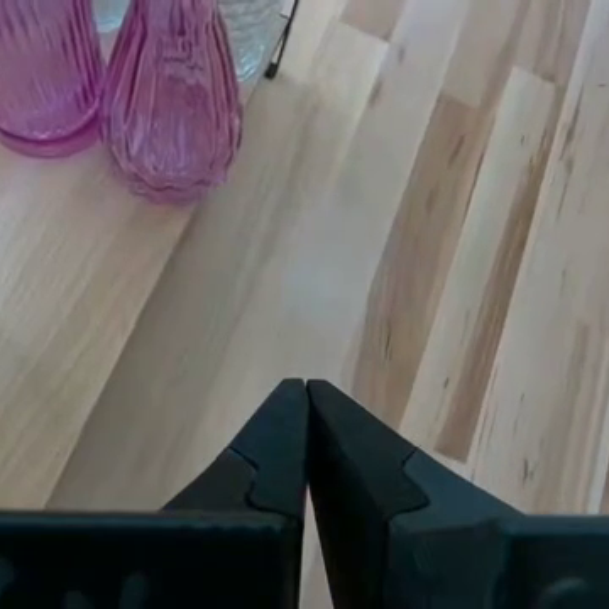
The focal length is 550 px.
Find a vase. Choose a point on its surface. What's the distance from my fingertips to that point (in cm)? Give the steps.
Where the fingertips would meet: pixel (311, 405), depth ≈ 11.0 cm
Vase: pixel (173, 107), depth ≈ 22.3 cm
Ahead = object depth - fingertip depth = 22.3 - 11.0 = 11.3 cm
Right of the fingertips ≈ -4.6 cm
Down from the fingertips ≈ -10.2 cm
Total distance = sqrt(ahead^2 + right^2 + down^2) = sqrt(11.3^2 + (-4.6)^2 + (-10.2)^2) = 15.9 cm
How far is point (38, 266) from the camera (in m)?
0.260
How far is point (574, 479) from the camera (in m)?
0.326
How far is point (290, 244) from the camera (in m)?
0.331
